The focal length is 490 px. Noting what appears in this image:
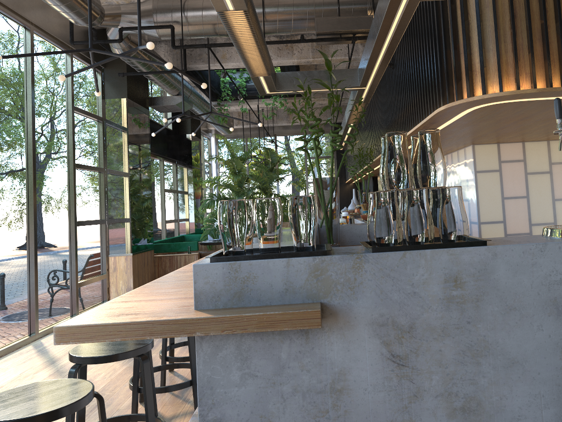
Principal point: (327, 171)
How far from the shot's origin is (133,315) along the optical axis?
159 centimetres

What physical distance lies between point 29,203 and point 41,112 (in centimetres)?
119

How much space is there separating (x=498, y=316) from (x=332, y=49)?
7617 mm

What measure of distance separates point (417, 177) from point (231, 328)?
2.78 feet

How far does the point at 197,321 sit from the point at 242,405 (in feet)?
1.13

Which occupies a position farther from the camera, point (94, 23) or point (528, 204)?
point (528, 204)

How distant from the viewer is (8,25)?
18.3 ft

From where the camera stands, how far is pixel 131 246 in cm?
773

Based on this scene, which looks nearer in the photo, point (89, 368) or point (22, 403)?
point (22, 403)

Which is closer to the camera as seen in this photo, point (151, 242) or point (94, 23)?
point (94, 23)

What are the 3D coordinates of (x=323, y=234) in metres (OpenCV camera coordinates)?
(-0.03, 0.45, 3.53)

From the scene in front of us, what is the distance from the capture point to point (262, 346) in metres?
1.61

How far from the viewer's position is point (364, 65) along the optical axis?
3490 millimetres

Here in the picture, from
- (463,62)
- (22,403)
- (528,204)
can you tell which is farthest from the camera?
(528,204)

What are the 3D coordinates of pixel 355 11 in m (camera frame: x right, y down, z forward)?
(0.33, -1.93, 5.86)

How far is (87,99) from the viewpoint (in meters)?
7.43

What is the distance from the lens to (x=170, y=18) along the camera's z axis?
5.79 metres

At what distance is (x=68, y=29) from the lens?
22.2 feet

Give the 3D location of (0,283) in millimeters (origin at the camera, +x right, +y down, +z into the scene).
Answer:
(-3478, 1184, 5190)

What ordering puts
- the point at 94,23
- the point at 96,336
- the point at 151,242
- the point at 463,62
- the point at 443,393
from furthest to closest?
the point at 151,242
the point at 94,23
the point at 463,62
the point at 443,393
the point at 96,336

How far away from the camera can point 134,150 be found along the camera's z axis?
26.4ft

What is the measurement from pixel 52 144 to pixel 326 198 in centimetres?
461

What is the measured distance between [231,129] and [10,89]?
301 centimetres
